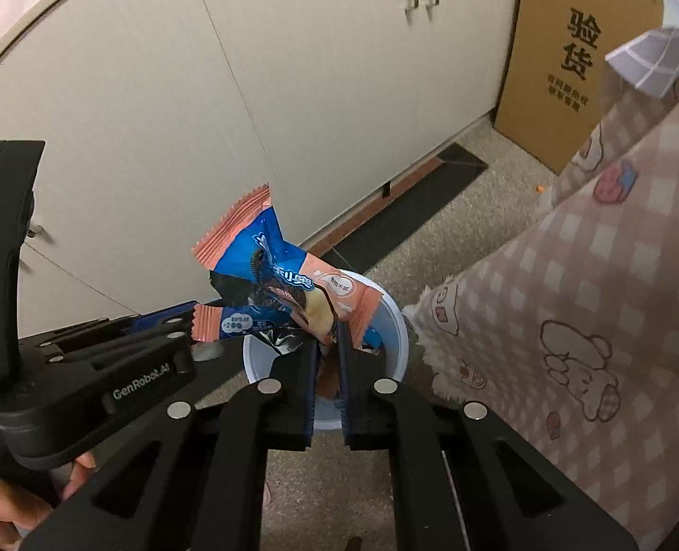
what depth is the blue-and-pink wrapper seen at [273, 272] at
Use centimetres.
I'd say 12.8 centimetres.
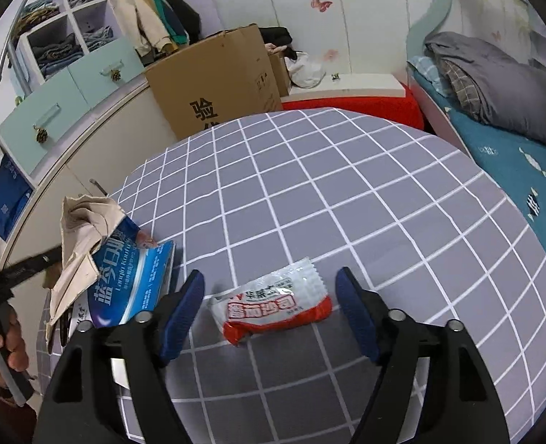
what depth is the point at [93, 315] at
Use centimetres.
I'd say 10.8 centimetres.
